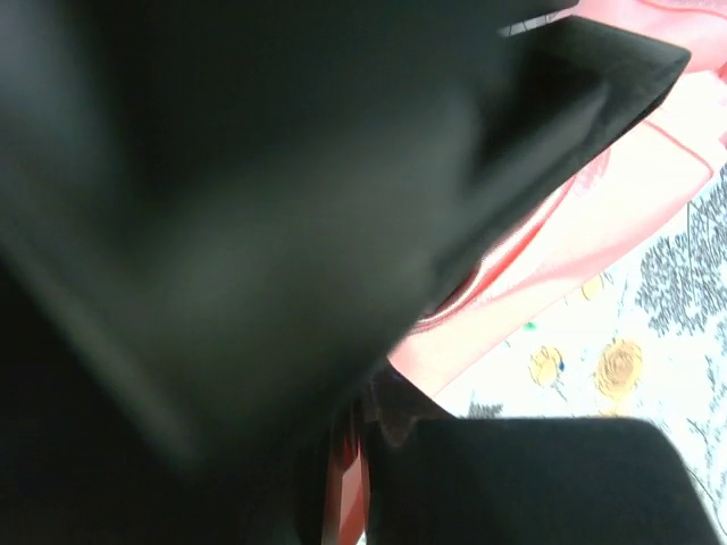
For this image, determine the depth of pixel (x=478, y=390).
Approximately 18.2 cm.
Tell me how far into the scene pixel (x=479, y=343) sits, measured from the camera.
Approximately 17.3 cm.
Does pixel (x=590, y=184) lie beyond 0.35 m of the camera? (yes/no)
No.
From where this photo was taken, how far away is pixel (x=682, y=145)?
Approximately 18.5 cm.
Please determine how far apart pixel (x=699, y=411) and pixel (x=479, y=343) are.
Approximately 13.6 cm.
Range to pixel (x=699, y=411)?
Approximately 21.8 cm.
